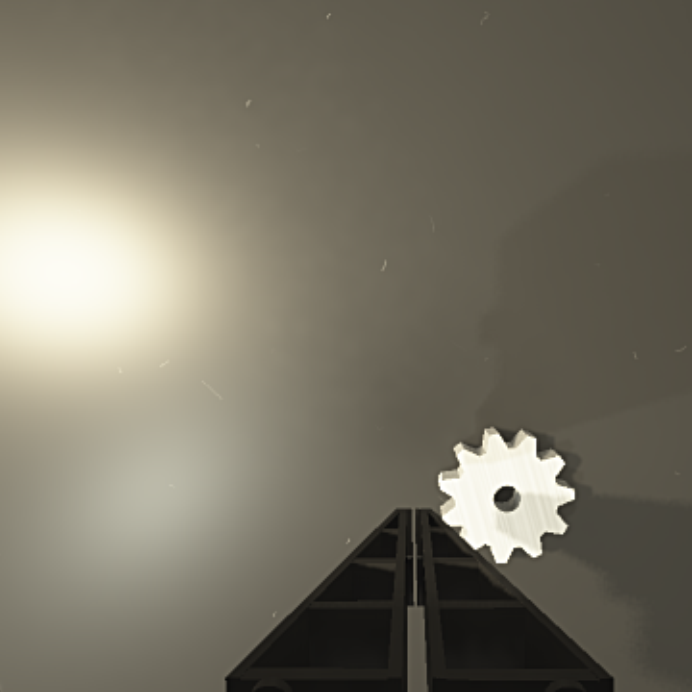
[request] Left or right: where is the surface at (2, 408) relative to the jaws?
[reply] left
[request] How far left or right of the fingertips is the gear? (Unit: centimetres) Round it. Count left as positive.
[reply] -3
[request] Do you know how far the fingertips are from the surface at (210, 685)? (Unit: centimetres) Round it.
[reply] 12
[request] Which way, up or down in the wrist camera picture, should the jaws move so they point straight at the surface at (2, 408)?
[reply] up
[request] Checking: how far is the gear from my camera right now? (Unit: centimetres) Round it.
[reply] 16
